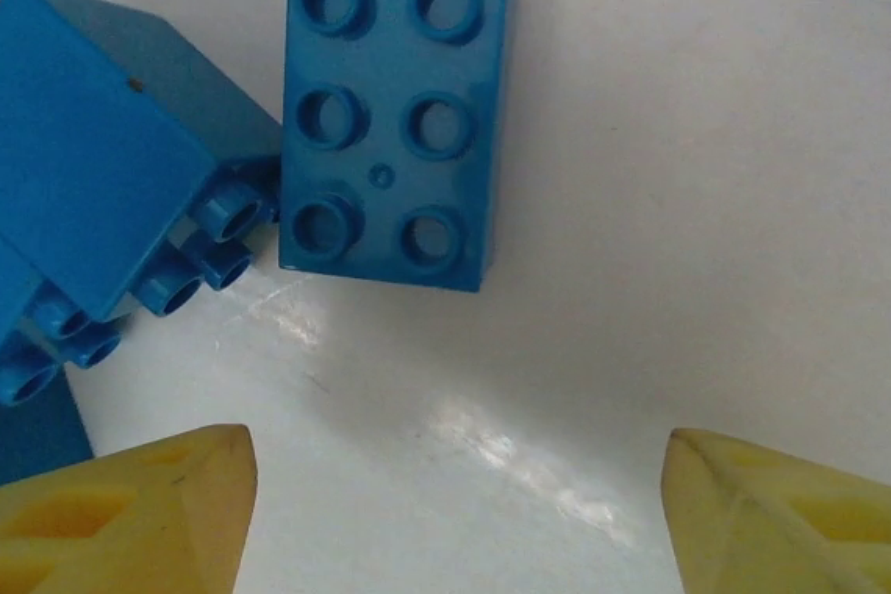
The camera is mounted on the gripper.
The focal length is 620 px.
Q: If you reflected this image in a mirror held along its bottom edge, would the reflection show the smooth-sided blue block at 5,444 to the left or right of the blue lego at 397,30? Format: JSON
A: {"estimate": "left"}
Q: Pulling the blue brick at 19,327 toward the side edge of the photo it's farthest from: left or right? Format: JSON
A: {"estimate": "right"}
Q: Listing the blue brick at 19,327 and the blue lego at 397,30 by position from left to right, someone accidentally reversed the order. Which ended up last, the blue brick at 19,327 or the blue lego at 397,30? Format: JSON
A: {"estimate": "the blue brick"}
